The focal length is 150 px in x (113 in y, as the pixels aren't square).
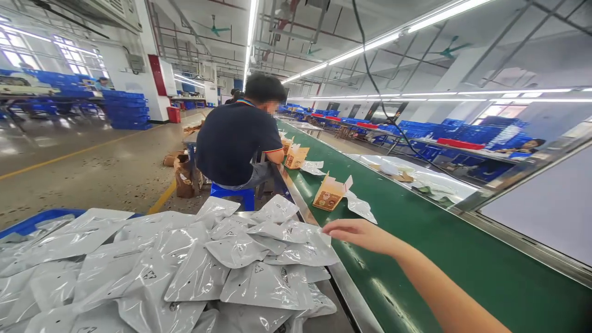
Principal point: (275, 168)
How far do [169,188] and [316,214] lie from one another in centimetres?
173.0

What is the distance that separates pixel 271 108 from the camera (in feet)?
2.494

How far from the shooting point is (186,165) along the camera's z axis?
4.186 feet

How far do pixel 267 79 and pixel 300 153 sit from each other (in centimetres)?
50.0

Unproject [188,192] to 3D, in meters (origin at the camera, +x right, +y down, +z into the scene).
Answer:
(-0.852, 0.309, 1.433)

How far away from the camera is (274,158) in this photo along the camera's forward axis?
2.708ft

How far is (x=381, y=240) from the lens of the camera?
0.242m

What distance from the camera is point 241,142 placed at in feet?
2.557

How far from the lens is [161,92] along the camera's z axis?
4.037m

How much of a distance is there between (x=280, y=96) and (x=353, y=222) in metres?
0.795

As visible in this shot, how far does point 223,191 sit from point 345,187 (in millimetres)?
759

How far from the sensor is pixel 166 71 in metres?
3.419

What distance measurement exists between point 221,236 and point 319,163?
0.697 m

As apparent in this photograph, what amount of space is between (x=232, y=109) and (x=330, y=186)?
0.652 metres

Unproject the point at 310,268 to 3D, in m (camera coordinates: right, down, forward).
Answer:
(0.069, 0.265, 0.291)

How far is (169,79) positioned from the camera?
148.83 inches

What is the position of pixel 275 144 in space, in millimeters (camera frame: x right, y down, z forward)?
(-2, -174, 807)

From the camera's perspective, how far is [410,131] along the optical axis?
4.633 metres
